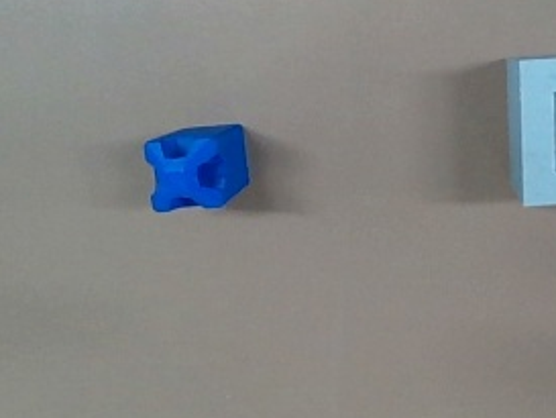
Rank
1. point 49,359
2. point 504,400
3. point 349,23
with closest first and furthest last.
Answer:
point 349,23 → point 504,400 → point 49,359

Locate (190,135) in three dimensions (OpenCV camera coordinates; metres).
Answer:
(-0.055, -0.048, 0.526)

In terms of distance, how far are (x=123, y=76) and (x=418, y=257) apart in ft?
0.815

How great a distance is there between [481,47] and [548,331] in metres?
0.215

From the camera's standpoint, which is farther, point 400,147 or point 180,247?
point 180,247

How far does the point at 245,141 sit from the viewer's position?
1.879 ft

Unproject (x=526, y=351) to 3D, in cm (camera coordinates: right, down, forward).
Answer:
(18.6, 10.7, 57.0)

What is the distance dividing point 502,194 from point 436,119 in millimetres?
72

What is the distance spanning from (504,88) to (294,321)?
0.231 m

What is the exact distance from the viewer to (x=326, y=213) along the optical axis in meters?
0.574

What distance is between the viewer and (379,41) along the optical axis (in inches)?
21.38

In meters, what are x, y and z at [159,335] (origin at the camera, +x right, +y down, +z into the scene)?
(-0.087, 0.096, 0.616)

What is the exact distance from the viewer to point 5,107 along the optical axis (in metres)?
0.599

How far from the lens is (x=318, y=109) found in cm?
56.0

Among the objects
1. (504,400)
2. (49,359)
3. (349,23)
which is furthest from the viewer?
(49,359)

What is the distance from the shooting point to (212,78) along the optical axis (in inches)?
22.40

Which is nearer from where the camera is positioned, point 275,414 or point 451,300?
point 451,300

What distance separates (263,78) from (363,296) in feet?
0.573

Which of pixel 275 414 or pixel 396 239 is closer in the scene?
pixel 396 239

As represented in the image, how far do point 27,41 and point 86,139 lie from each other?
0.079m

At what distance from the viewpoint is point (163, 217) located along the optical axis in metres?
0.596

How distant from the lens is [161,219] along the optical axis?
1.959 ft

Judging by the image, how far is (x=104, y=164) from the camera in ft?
1.954
